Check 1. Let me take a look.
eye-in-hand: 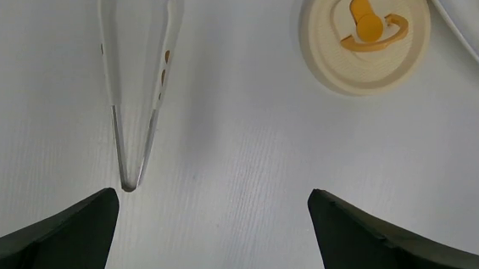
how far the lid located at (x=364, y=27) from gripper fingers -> The distance separating the lid located at (x=364, y=27) from the fingertips is 23.6 centimetres.
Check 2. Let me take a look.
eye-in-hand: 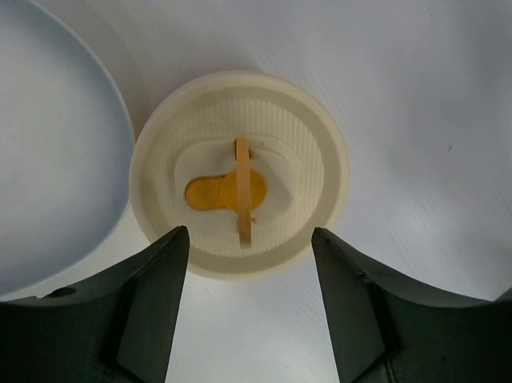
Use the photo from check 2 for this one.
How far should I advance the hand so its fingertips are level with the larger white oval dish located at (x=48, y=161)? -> Counting only the direction the gripper points, the larger white oval dish located at (x=48, y=161) is ahead of the jaw tips by 5.8 centimetres.
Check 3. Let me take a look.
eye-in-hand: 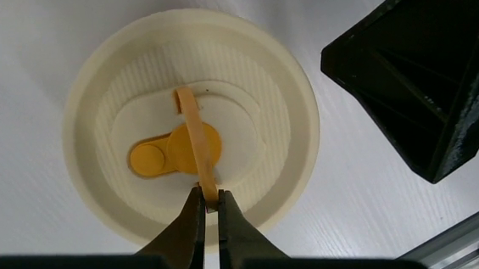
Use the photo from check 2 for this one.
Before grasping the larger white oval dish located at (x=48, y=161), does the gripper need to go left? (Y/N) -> Y
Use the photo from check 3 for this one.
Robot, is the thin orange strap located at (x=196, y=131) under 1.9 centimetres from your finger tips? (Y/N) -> N
